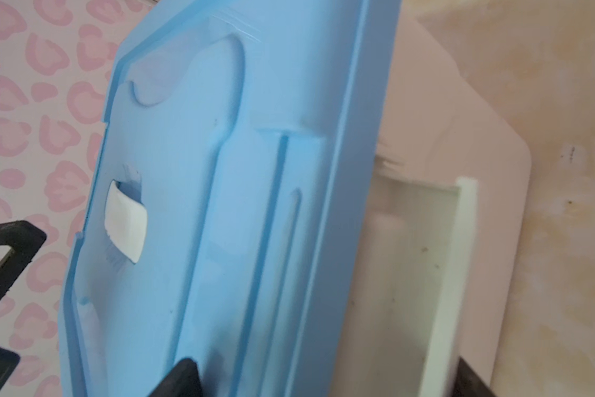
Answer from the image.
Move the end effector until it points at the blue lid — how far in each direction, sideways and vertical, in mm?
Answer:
21 mm to the left, 59 mm up.
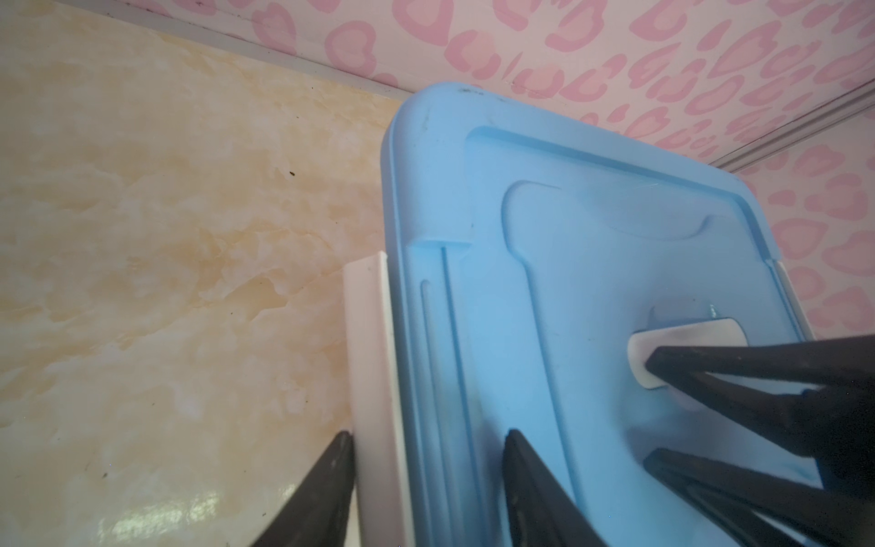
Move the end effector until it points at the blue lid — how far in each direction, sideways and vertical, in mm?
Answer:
66 mm to the right, 39 mm up.
